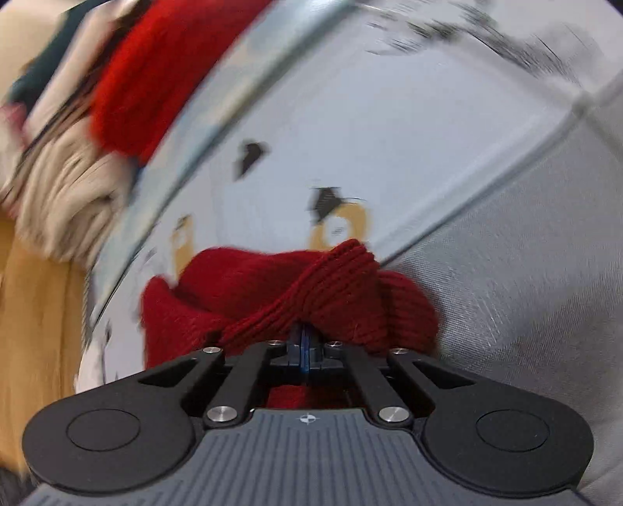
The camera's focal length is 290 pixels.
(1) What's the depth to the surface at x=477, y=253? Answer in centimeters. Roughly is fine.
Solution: Around 16 centimeters.
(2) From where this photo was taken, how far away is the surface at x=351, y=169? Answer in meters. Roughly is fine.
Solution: Around 0.24 meters.
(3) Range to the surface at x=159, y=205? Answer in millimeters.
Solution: Around 521 millimeters.
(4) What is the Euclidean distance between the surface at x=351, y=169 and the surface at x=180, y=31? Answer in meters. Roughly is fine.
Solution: Around 0.56 meters.
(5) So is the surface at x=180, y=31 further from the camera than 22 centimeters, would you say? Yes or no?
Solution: Yes.
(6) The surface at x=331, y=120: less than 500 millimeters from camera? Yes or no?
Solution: Yes.
